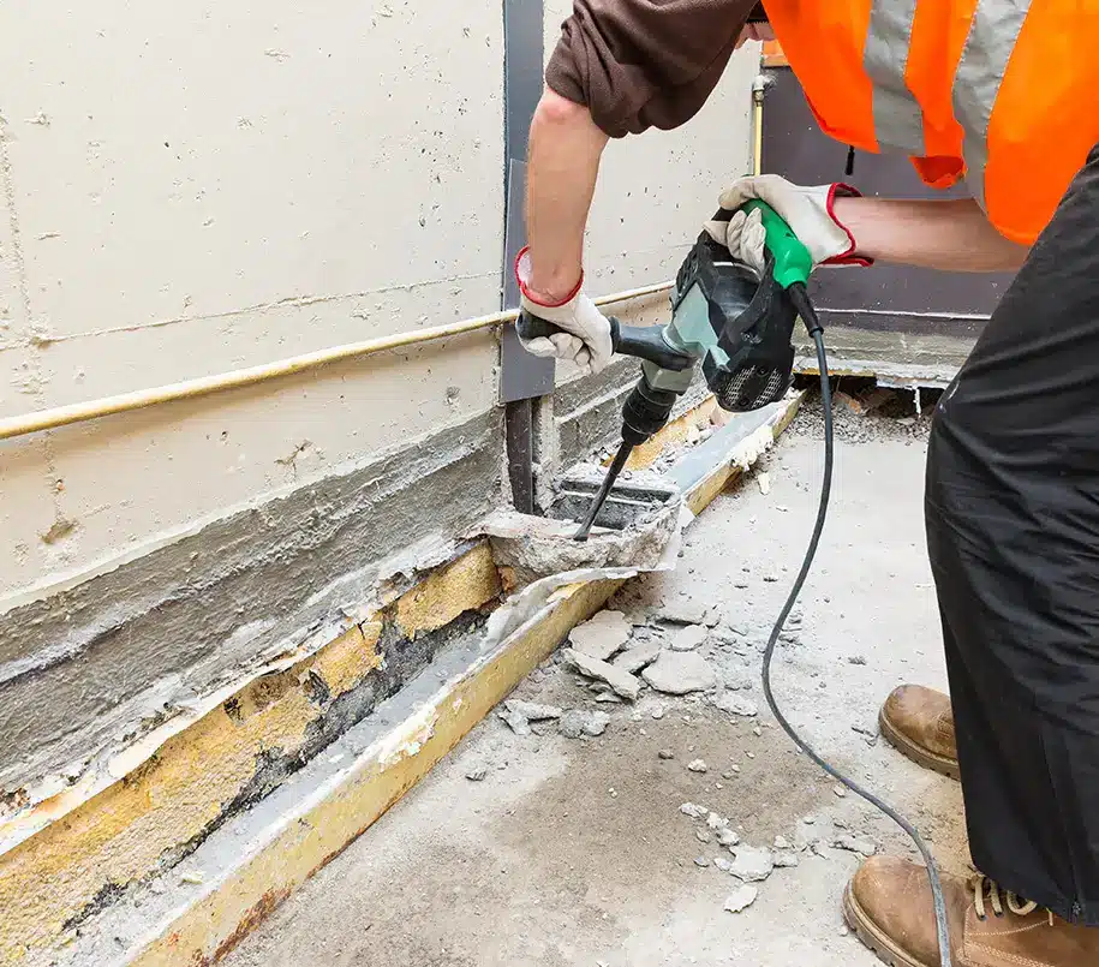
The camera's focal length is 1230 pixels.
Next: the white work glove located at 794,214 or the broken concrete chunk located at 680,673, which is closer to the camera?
the white work glove
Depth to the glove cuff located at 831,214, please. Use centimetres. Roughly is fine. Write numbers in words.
one hundred thirty centimetres
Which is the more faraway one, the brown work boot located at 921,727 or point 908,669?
point 908,669
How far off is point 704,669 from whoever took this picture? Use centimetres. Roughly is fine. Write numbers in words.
one hundred sixty-nine centimetres
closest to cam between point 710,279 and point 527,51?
point 710,279
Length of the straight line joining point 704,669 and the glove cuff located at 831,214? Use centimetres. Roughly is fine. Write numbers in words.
sixty-seven centimetres
